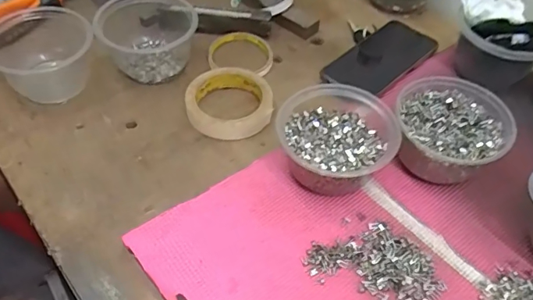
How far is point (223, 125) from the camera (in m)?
0.521
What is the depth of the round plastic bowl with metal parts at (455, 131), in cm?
47.5
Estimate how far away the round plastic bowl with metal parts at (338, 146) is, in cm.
45.9
